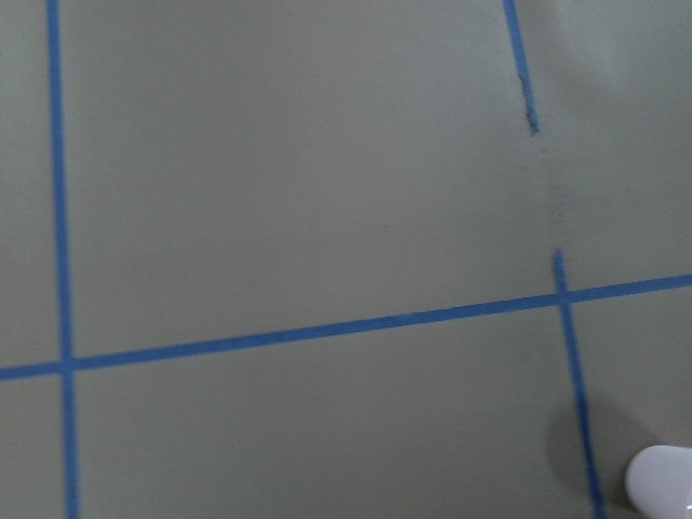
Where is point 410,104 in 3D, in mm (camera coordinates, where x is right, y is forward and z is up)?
(56, 439, 138)

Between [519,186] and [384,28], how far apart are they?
18.4 centimetres

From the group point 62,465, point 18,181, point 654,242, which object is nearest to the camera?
point 62,465

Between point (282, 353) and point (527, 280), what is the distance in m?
0.21

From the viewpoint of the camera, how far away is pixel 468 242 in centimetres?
42.6

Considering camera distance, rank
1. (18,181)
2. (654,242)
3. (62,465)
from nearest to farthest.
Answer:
(62,465) → (18,181) → (654,242)

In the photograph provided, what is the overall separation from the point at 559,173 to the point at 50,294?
1.424 feet

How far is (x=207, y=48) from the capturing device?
0.43 metres

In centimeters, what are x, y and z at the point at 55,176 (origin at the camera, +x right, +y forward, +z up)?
(-23.6, 40.7, 7.0)

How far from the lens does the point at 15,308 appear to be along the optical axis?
391mm

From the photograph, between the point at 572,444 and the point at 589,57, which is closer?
the point at 572,444

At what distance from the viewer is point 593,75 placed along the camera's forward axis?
45.6cm

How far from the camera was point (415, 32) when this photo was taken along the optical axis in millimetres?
448

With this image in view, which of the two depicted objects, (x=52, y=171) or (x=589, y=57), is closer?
(x=52, y=171)

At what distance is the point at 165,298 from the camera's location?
0.40 meters

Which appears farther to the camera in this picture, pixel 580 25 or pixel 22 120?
pixel 580 25

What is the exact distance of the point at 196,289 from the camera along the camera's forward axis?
40.4 cm

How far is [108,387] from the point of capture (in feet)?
1.27

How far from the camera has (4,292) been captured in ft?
1.29

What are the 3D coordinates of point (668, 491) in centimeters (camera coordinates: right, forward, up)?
(23.0, 35.6, -16.3)

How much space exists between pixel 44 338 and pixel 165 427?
0.12 meters

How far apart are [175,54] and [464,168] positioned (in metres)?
0.27
